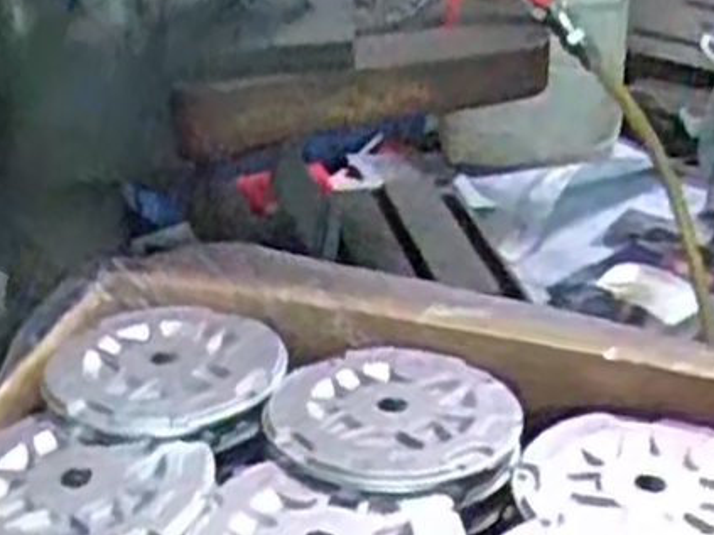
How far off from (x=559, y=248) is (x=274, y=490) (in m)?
0.58

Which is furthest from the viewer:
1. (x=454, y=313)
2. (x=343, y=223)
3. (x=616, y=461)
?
(x=343, y=223)

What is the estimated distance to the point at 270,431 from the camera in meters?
0.69

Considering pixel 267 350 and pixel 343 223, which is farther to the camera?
pixel 343 223

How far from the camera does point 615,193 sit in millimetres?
1221

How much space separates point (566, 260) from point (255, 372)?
50.1cm

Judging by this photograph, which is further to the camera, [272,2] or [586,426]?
[272,2]

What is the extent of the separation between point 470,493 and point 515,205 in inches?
22.63

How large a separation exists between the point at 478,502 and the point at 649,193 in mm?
621

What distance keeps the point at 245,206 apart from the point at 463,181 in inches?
8.94

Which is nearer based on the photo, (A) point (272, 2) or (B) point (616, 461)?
(B) point (616, 461)

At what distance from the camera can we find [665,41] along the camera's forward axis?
1521 millimetres

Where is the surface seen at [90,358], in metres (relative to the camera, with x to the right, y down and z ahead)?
(-0.157, 0.054, 0.764)

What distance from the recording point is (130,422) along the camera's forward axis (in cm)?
70.2

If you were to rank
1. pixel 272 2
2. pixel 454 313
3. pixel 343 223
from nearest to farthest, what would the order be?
pixel 454 313 < pixel 272 2 < pixel 343 223

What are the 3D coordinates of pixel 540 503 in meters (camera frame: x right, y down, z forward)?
(0.093, 0.119, 0.656)

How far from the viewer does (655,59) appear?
60.74 inches

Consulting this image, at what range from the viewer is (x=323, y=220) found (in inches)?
44.49

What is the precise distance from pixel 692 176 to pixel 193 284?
58.2 cm

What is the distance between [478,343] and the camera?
2.458ft

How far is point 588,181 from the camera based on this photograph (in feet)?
3.97

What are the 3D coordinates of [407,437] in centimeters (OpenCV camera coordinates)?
(2.7, 9.0, 68.9)

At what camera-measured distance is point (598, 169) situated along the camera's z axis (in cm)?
121.0
